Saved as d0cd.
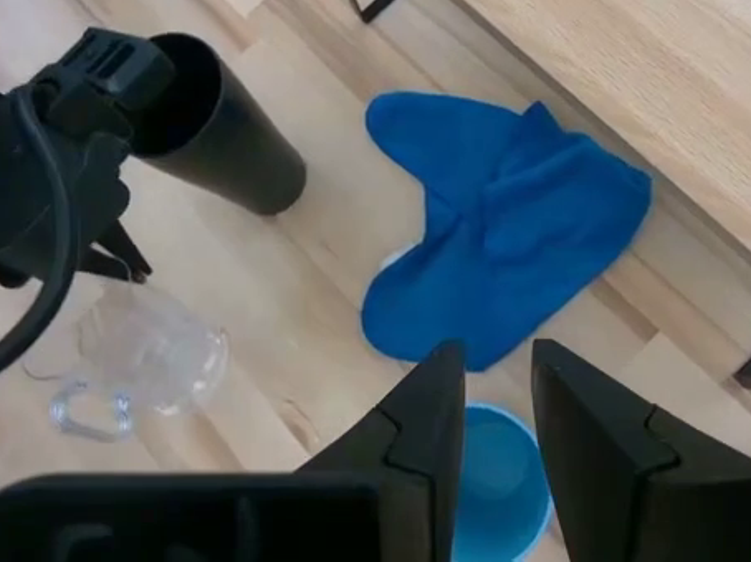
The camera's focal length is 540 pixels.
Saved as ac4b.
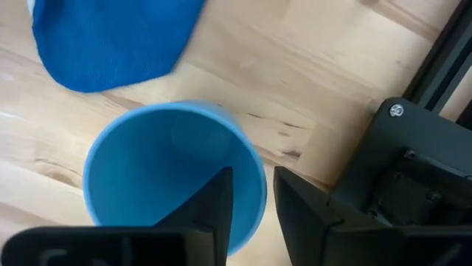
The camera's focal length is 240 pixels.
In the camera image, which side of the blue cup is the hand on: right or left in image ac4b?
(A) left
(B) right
B
